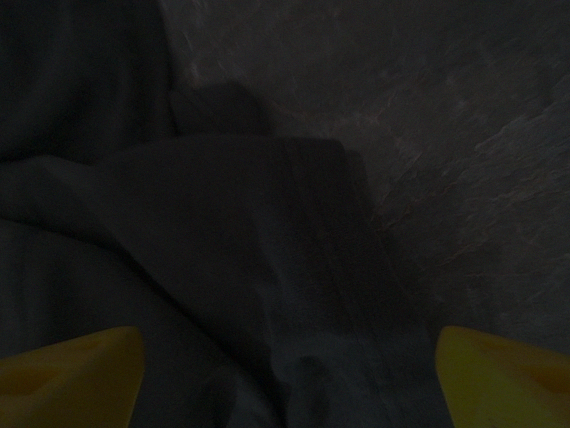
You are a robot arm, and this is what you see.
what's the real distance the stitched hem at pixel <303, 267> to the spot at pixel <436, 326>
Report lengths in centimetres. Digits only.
6.7

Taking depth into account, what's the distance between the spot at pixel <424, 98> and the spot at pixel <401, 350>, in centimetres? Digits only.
9.9

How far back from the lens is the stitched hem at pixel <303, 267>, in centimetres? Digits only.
12.8

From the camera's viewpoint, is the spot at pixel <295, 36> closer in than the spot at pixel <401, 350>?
No.

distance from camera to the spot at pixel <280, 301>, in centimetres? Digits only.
13.6

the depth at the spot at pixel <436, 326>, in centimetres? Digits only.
14.7

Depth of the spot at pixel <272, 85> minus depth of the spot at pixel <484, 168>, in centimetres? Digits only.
2.9

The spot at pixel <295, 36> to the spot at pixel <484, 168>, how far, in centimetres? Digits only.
10.1

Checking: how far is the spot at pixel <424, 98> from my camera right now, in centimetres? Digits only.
14.3

